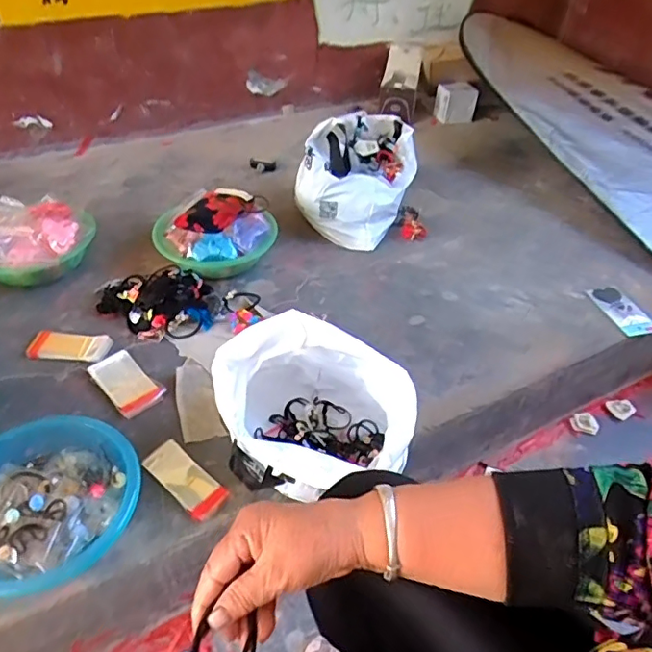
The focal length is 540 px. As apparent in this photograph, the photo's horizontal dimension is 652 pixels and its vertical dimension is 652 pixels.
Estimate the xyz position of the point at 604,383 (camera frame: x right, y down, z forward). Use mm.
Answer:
(552, 114, 1080)

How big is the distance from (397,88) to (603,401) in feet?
3.780

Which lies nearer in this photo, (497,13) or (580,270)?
(580,270)

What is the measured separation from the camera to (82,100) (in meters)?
1.490

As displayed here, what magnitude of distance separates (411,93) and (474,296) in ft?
3.144

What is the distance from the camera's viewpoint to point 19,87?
1.373 m

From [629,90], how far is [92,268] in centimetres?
160.8

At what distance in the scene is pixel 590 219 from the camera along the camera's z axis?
1341 mm

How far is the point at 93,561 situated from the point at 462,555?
483mm

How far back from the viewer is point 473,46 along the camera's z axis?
1709mm

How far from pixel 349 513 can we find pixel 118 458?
443mm

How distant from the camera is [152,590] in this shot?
28.88 inches

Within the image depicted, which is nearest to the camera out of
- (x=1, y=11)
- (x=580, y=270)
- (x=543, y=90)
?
(x=580, y=270)

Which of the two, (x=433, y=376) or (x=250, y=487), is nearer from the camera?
(x=250, y=487)

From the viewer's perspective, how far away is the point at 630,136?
145.4cm

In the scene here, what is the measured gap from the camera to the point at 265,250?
1113 mm

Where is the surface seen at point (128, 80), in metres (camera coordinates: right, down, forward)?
(-0.555, -0.690, 1.529)

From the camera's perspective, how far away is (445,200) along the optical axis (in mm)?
1370

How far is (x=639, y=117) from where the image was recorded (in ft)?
4.981

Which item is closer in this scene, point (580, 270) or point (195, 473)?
point (195, 473)

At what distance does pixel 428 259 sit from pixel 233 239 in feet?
1.397

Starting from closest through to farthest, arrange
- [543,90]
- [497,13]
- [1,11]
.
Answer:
[1,11] → [543,90] → [497,13]

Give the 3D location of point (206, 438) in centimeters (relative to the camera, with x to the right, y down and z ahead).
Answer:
(-17.9, 16.7, 81.3)
